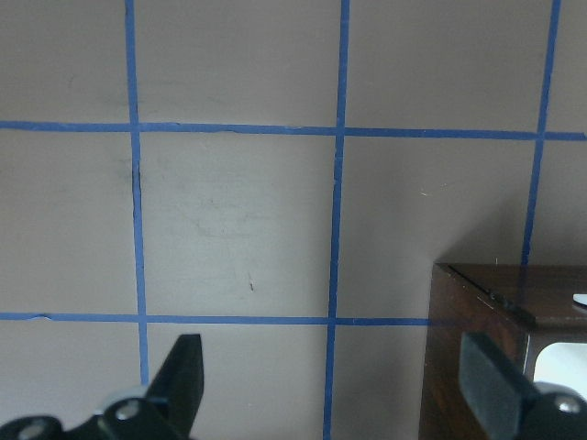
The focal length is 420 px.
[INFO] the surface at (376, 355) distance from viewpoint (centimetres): 54.7
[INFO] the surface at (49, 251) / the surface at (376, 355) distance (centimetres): 42.8
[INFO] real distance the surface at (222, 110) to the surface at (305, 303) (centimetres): 25.7
